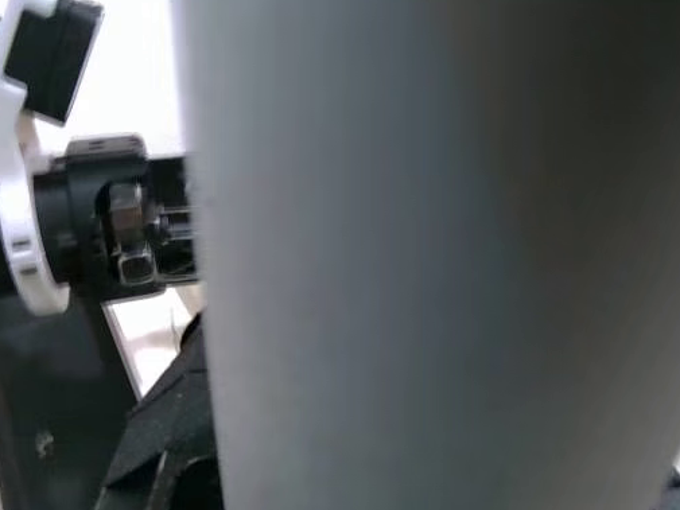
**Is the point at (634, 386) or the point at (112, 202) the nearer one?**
the point at (634, 386)

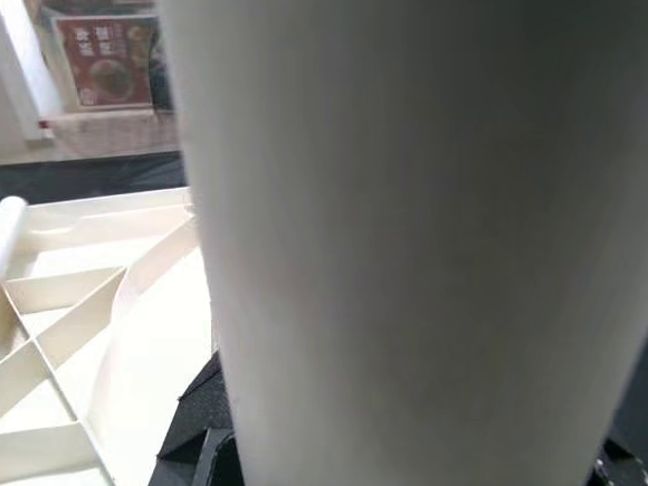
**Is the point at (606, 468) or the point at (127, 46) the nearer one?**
the point at (606, 468)

